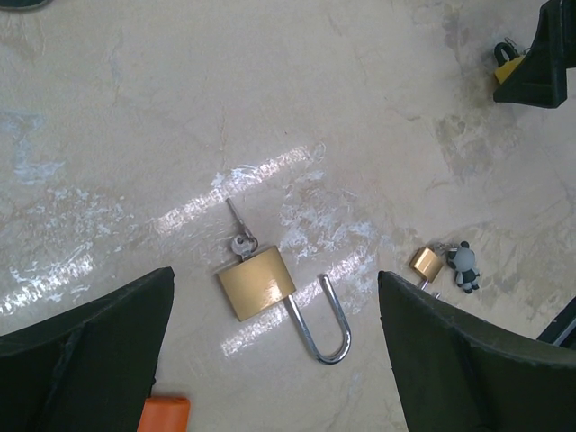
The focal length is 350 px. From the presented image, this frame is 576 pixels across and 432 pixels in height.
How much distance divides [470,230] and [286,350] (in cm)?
25.3

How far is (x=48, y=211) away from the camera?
26.0 centimetres

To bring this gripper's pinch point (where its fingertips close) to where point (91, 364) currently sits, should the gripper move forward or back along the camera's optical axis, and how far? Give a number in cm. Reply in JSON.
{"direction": "back", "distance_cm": 6.2}

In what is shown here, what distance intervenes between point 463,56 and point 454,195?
0.585 feet

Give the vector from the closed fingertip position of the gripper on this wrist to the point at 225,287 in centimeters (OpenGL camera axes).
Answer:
(-4.8, -3.2, -13.9)

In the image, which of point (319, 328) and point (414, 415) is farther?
point (319, 328)

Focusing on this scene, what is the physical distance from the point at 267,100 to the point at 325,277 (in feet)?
0.579

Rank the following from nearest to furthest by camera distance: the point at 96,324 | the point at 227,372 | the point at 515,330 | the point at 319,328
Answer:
the point at 96,324 → the point at 227,372 → the point at 319,328 → the point at 515,330

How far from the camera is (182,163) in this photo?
0.979ft

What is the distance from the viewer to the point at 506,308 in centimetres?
41.6

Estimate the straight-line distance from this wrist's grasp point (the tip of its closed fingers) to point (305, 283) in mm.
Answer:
184

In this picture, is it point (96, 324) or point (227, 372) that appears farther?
point (227, 372)

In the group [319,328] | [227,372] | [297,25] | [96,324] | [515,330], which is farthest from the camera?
[515,330]

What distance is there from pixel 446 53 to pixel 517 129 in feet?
0.452

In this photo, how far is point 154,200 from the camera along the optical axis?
0.945 feet

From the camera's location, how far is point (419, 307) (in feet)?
0.329

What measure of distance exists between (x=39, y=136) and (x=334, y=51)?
279 mm

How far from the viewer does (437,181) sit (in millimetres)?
396

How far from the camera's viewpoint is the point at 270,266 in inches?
11.86

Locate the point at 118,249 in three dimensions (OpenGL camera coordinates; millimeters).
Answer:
(-138, -24, -275)

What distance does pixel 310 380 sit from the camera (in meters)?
0.321

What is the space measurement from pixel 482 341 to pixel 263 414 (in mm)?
277

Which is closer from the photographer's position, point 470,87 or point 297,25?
point 297,25

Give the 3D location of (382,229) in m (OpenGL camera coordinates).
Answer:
(0.091, -0.011, -0.364)

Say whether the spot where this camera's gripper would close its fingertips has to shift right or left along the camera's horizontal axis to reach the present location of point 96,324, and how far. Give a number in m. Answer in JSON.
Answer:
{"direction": "left", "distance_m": 0.042}

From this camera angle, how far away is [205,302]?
11.59 inches

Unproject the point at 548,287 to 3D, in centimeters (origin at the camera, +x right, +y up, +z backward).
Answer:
(32.8, -8.8, -44.6)
